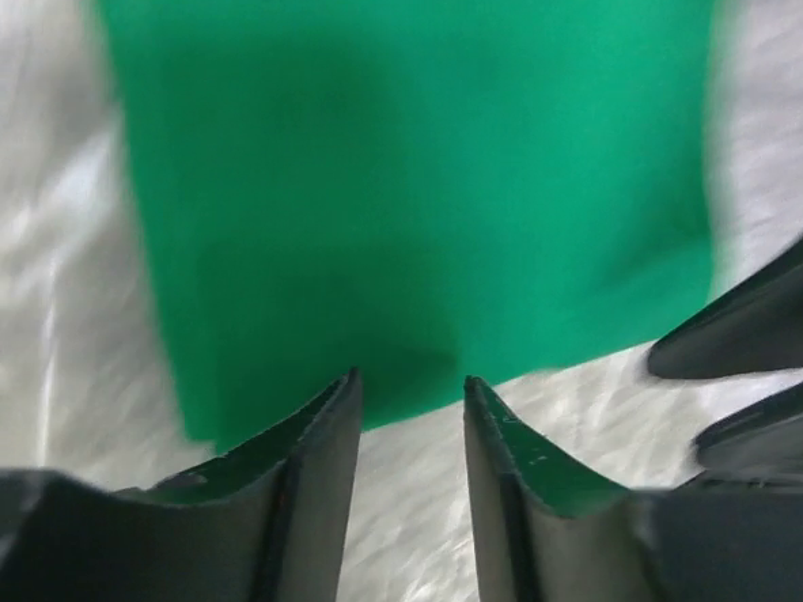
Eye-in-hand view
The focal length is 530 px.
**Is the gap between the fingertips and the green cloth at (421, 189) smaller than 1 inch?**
nope

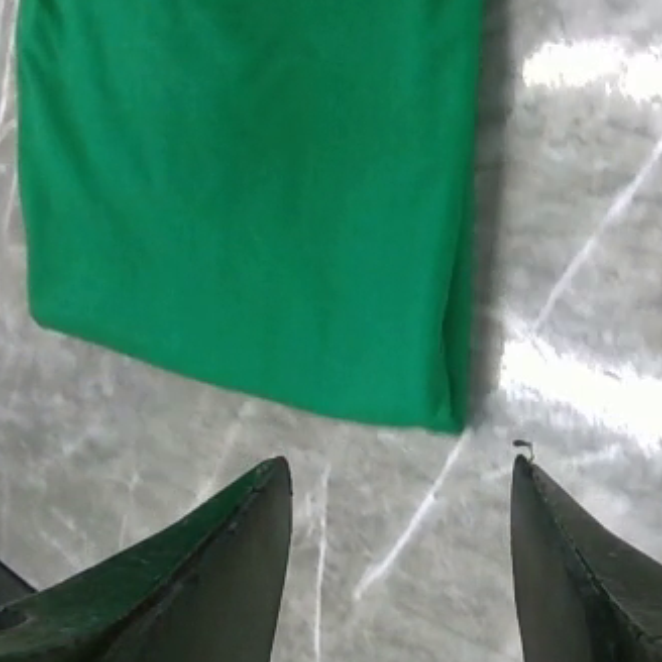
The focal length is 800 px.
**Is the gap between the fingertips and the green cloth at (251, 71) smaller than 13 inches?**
yep

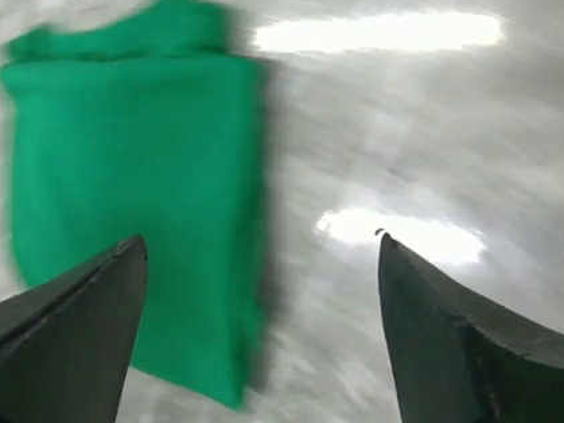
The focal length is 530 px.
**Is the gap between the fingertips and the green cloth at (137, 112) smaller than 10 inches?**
yep

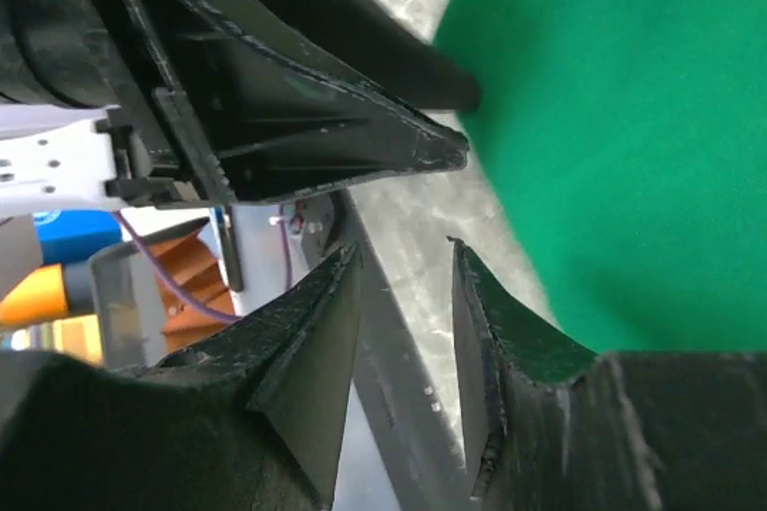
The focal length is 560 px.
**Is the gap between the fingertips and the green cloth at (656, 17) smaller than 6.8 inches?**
yep

